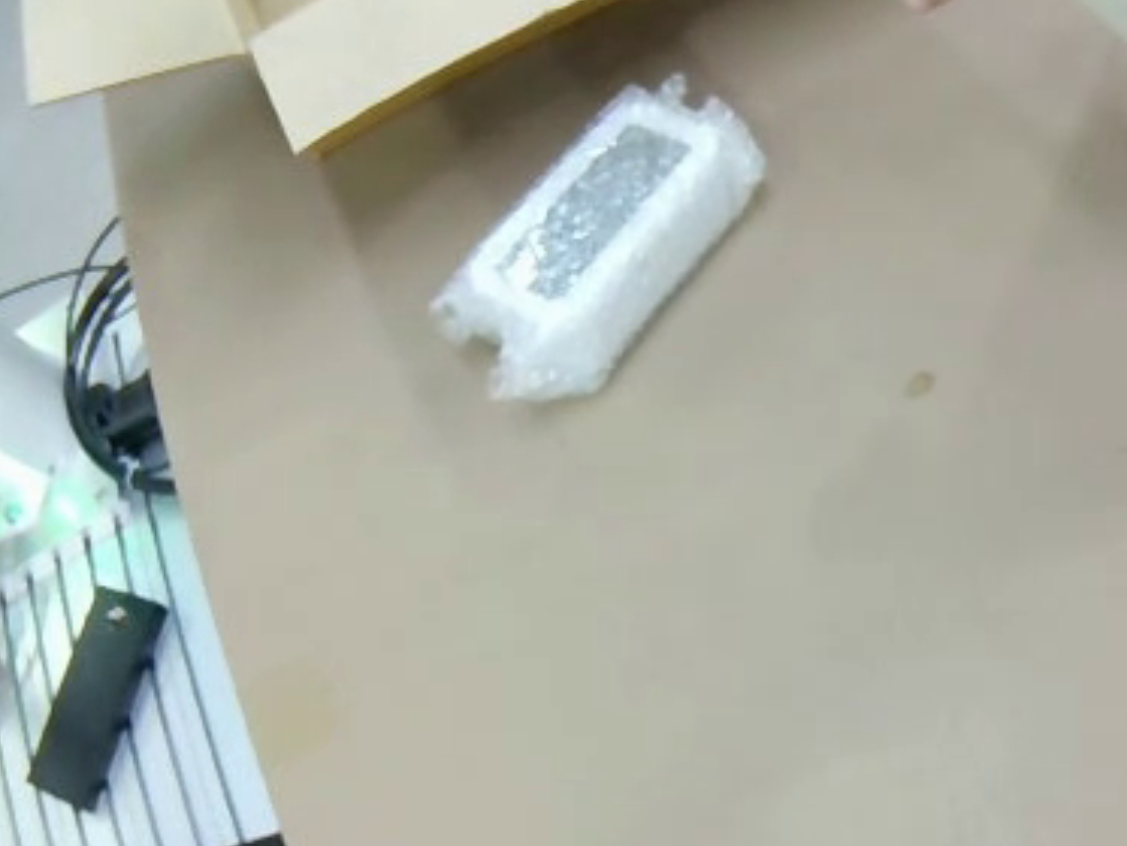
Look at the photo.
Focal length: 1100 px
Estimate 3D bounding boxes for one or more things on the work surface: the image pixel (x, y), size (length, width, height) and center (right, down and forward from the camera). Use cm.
- bubble-wrapped package: [581, 264], [17.2, 7.6, 5.6], [2.1, -8.3, 52.9] cm

